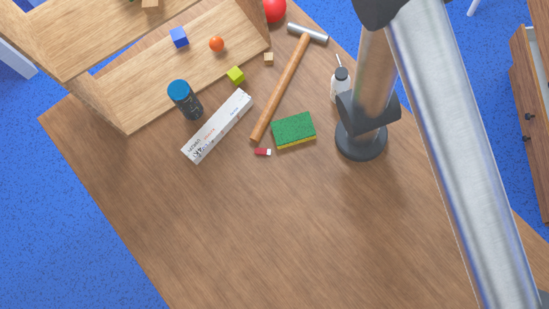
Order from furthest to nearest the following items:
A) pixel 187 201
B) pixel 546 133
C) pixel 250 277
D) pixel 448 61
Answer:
pixel 546 133 > pixel 187 201 > pixel 250 277 > pixel 448 61

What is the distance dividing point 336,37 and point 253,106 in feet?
3.81

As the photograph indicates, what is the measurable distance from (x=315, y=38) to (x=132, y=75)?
490 millimetres

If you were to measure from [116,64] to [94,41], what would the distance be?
34.7 centimetres

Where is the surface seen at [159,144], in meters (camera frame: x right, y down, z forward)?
(-0.290, -0.025, 1.136)

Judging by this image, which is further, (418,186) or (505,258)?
(418,186)

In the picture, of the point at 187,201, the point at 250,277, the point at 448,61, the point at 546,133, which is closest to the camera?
the point at 448,61

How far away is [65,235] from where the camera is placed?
2008mm

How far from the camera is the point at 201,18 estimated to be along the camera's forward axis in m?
1.23

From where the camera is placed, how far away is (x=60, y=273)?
1.96 m

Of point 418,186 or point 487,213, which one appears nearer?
point 487,213

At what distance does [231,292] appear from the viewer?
101.2 centimetres

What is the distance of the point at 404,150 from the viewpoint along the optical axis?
1.07 meters

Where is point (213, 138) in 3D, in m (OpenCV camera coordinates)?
(-0.146, -0.038, 1.086)

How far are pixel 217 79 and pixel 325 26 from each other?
1.17m

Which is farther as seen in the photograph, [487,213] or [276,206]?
[276,206]

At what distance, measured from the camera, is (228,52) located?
1.19 m

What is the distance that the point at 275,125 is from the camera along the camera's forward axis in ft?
3.57

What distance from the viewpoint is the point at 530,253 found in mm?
972

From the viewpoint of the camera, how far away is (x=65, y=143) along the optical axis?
116.4 centimetres

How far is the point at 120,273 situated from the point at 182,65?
113.0 cm

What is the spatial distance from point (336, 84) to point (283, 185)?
26.5cm

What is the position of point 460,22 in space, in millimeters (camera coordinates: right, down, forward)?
(870, -615, 2115)
